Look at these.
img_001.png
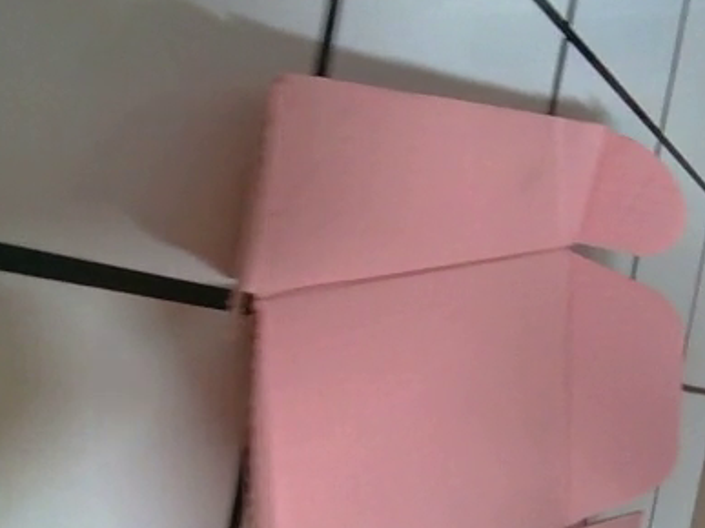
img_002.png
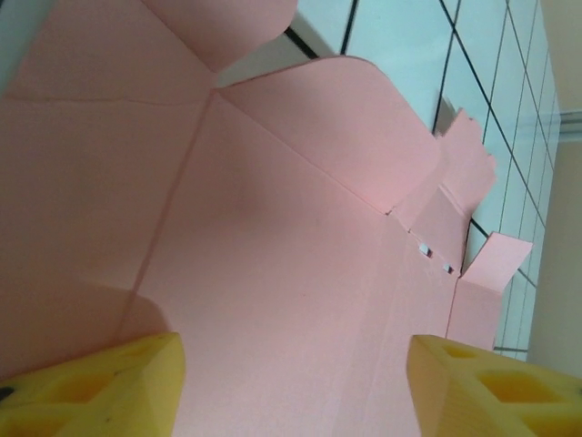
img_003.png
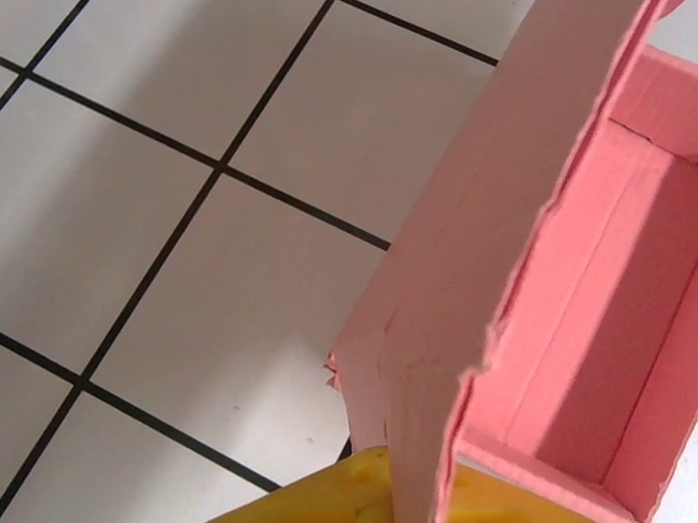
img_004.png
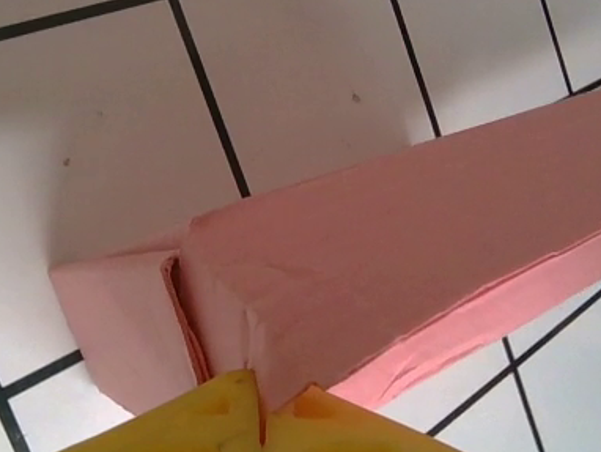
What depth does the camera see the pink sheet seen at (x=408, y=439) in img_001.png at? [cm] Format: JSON {"result_cm": 17.3}
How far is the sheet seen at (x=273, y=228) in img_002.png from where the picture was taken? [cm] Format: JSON {"result_cm": 12.7}
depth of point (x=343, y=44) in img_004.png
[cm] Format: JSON {"result_cm": 24.9}
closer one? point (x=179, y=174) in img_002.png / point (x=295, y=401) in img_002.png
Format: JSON {"result": "point (x=179, y=174) in img_002.png"}
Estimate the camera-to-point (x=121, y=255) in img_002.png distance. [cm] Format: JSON {"result_cm": 8.9}
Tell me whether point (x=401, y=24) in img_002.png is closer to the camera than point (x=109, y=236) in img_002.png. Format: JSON {"result": false}
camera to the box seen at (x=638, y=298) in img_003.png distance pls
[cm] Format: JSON {"result_cm": 21.5}
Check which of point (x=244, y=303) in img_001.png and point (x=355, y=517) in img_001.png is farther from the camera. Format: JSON {"result": "point (x=355, y=517) in img_001.png"}
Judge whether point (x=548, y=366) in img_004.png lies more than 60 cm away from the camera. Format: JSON {"result": false}
